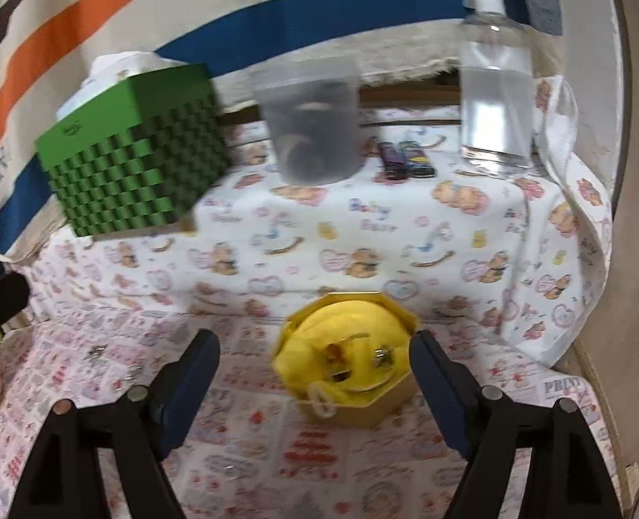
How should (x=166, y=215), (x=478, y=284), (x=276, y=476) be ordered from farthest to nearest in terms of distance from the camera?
(x=478, y=284), (x=166, y=215), (x=276, y=476)

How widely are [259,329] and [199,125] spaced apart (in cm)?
22.1

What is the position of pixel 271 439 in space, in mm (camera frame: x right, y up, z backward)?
(-38, -144, -200)

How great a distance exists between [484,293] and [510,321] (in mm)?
41

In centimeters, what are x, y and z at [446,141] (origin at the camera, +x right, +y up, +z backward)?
(13.6, 12.6, -27.4)

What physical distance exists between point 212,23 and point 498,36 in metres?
0.27

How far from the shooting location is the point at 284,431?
206mm

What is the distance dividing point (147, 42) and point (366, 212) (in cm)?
30.9

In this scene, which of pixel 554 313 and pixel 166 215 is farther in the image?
pixel 554 313

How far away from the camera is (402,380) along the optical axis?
19.0cm

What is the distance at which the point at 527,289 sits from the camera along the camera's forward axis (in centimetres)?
21.9

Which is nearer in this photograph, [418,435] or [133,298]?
[418,435]

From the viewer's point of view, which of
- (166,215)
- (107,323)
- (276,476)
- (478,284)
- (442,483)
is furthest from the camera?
(107,323)

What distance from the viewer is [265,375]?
10.07 inches

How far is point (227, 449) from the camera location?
193 mm

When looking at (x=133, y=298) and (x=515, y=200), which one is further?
(x=133, y=298)

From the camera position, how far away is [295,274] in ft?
0.91

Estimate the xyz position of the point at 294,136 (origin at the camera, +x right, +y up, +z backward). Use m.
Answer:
(-0.020, 0.098, -0.218)

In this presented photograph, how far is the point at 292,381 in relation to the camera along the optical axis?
20.7cm

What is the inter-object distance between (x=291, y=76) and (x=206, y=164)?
133 millimetres

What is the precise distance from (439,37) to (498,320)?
0.28 metres

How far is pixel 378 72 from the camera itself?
226 millimetres

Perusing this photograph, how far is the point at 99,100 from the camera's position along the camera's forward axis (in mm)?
158
